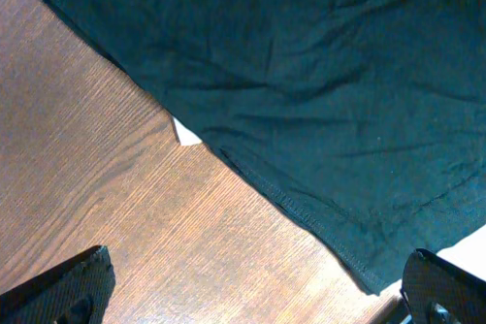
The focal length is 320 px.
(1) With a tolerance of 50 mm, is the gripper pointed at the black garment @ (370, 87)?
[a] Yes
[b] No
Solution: b
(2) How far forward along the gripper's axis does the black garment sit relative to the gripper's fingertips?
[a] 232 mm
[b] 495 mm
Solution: a
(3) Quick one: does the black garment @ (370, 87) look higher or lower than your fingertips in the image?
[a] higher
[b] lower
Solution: a
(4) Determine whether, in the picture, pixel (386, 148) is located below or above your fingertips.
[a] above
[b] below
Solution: a
